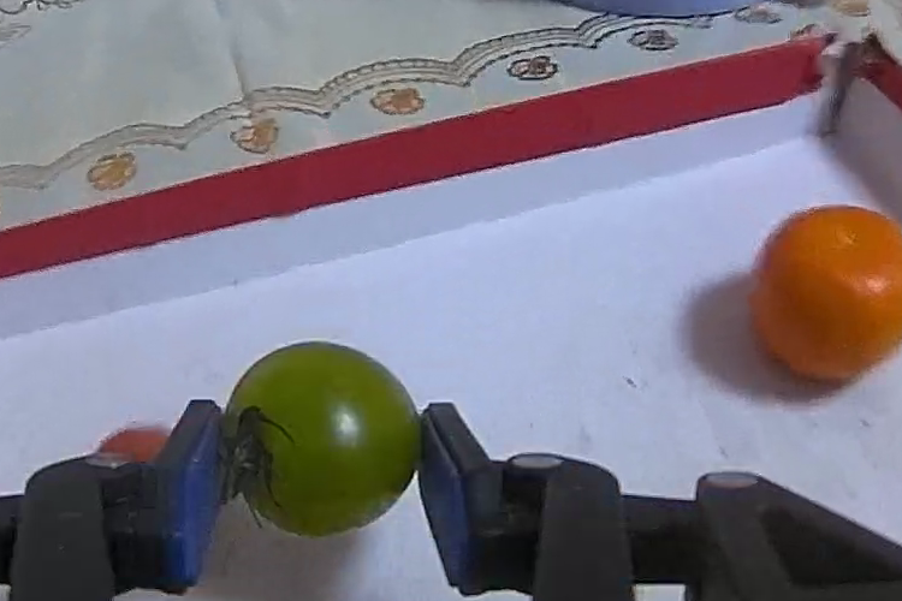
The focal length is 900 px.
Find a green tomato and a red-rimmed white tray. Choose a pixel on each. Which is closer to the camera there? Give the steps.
Green tomato: pixel (324, 432), depth ≈ 13.6 cm
Red-rimmed white tray: pixel (544, 263), depth ≈ 24.0 cm
Depths: 13.6 < 24.0
Closer: green tomato
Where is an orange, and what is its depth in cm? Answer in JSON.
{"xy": [838, 280], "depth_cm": 17.8}
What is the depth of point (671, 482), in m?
0.183
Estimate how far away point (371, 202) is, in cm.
24.8
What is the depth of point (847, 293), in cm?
17.7
